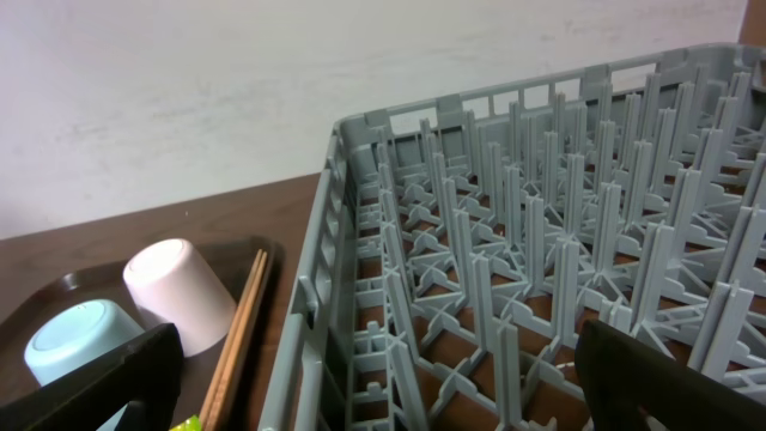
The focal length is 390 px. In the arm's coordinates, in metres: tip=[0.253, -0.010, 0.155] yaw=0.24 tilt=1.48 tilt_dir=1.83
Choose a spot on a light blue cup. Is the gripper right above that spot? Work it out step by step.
Light blue cup: at (93, 325)
Where the gripper would land: below the image
Error right in the image ~ -0.211 m
Error up in the image ~ 0.119 m
Image right, in the arm's axes = (cos(yaw), sin(yaw)) = (cos(0.24), sin(0.24)) = (0.971, 0.238)
Image up, in the arm's axes = (-sin(yaw), cos(yaw)) = (-0.238, 0.971)
Move = error right * image right + error up * image up = -0.211 * (0.971, 0.238) + 0.119 * (-0.238, 0.971) = (-0.233, 0.065) m
New position = tip + move = (0.253, -0.010) + (-0.233, 0.065) = (0.020, 0.055) m
Distance to move = sqrt((-0.233)**2 + 0.065**2) = 0.242 m
Lined up (within 0.02 m)? 0.242 >= 0.02, so no
